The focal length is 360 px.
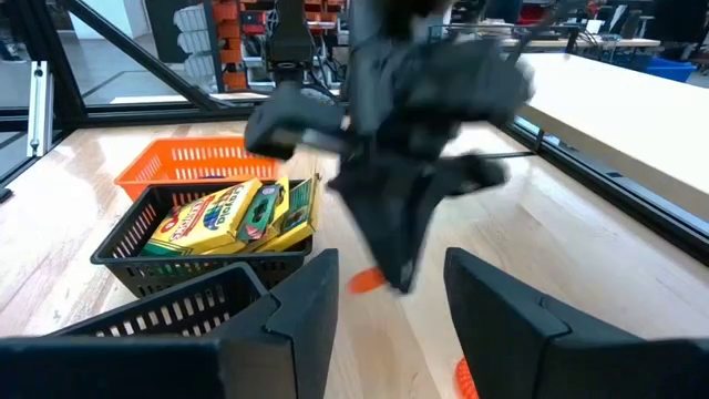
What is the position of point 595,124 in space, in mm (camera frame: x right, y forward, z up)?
(157, 234, 51)

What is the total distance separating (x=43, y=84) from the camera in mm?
531

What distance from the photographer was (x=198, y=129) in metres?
0.612

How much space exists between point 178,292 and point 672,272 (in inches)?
16.68

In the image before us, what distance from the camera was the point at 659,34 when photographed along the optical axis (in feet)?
10.276

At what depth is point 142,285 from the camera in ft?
0.890

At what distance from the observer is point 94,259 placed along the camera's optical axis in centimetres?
24.7

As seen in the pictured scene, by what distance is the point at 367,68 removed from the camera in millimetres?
216

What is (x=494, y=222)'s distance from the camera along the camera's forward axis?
1.298 feet

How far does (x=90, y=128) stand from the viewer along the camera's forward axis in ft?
1.984

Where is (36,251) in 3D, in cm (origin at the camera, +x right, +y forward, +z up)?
(-30.4, 33.5, -4.7)

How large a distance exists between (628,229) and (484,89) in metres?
0.326

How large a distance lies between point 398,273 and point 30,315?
286 mm

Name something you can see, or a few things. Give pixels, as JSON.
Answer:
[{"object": "orange rubber band", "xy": [368, 282]}]

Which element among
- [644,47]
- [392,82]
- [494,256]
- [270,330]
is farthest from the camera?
[644,47]

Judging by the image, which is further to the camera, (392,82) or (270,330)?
(392,82)

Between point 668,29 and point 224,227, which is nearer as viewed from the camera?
point 224,227

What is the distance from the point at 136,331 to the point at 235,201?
0.116 metres
